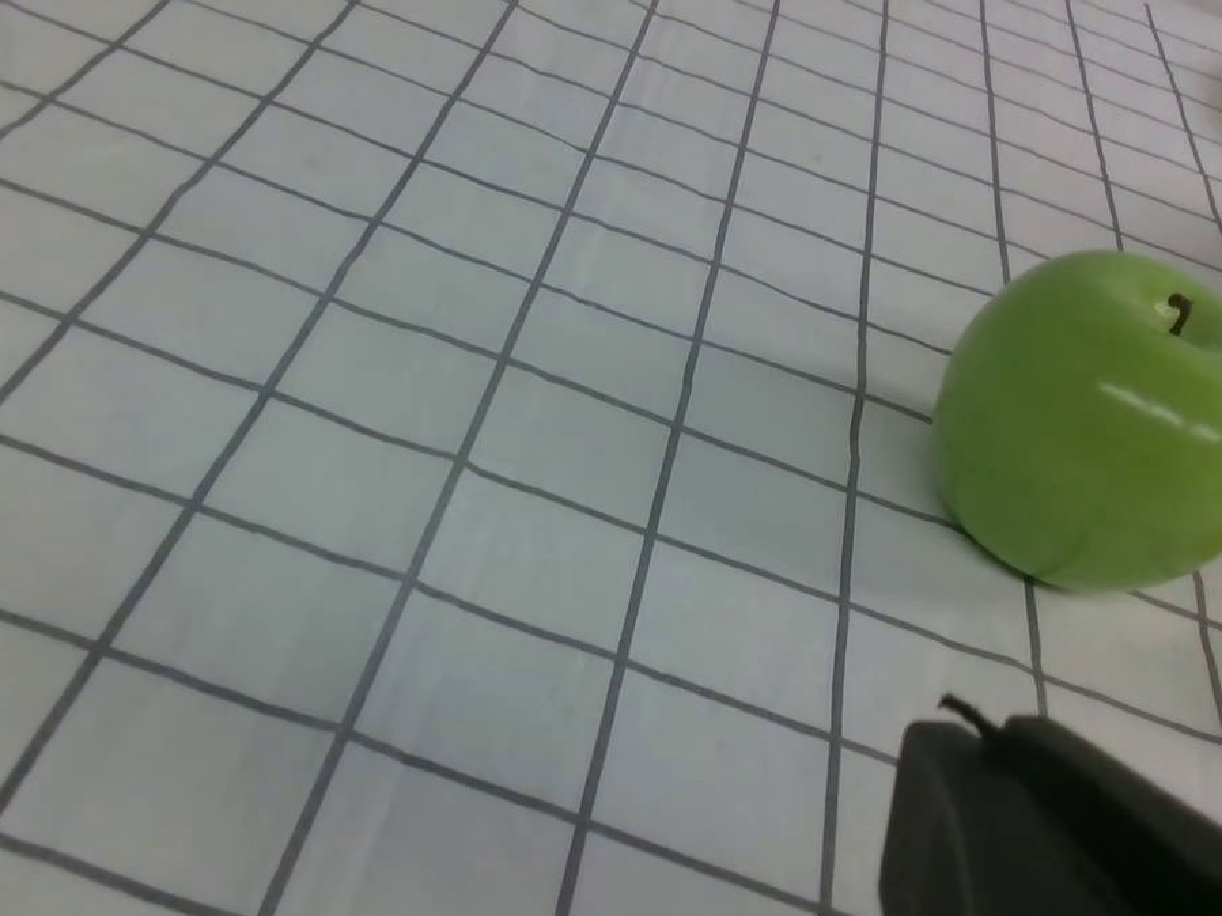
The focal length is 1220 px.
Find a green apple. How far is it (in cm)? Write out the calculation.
Pixel: (1116, 416)
Edge pixels: (1029, 573), (1197, 282)
Span in pixels = √((1197 - 1029)² + (573 - 282)²) = 336 px
Actual span ≈ 7.8 cm
Depth = focal length · actual span / span in pixels = 1220 · 7.8 / 336 = 28.3 cm
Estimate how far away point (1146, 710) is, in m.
0.293
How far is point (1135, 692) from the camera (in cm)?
29.6
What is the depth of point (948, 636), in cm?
29.2
